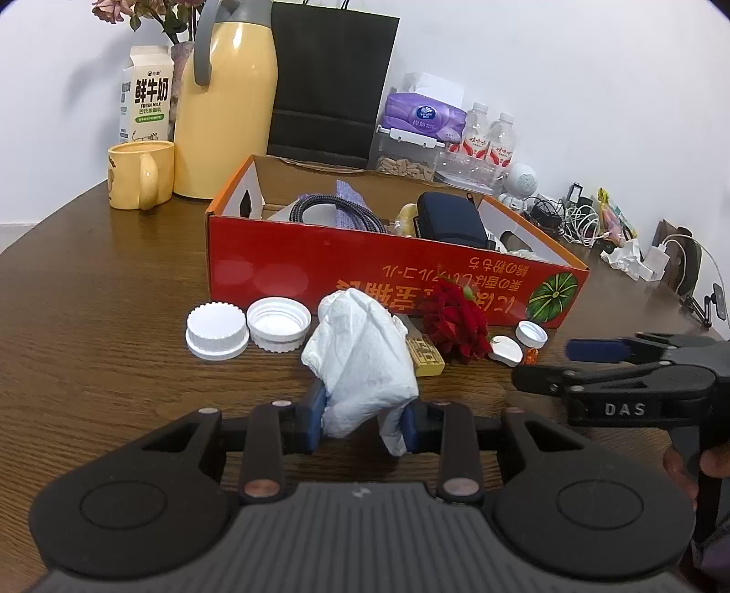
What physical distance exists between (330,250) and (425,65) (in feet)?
1.908

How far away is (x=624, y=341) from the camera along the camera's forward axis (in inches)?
8.05

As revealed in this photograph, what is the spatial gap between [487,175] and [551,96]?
0.944ft

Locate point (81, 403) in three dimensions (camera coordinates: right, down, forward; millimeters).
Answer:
(-156, 54, 134)

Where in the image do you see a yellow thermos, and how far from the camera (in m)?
(226, 105), 0.349 m

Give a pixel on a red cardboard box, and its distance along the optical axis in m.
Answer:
(365, 274), 0.230 m

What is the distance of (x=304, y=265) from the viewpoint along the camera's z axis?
21.8 cm

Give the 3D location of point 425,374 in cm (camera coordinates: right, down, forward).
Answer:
(4.0, 4.4, 21.3)

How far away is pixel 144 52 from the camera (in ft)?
1.109

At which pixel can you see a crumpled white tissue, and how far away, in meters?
[361, 356], 0.132 meters

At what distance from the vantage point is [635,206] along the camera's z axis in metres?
0.788

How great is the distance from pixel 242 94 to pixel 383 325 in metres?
0.381

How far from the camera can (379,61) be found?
45.3 cm

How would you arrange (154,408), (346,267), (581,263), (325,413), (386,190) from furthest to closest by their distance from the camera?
(386,190) > (581,263) > (346,267) > (154,408) > (325,413)

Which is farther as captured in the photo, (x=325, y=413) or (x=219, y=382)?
(x=219, y=382)

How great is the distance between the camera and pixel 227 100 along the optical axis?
34.6 cm

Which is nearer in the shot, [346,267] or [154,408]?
[154,408]

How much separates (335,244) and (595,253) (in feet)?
2.437

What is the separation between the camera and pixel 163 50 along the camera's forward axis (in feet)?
1.195

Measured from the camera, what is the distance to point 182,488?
0.054 m
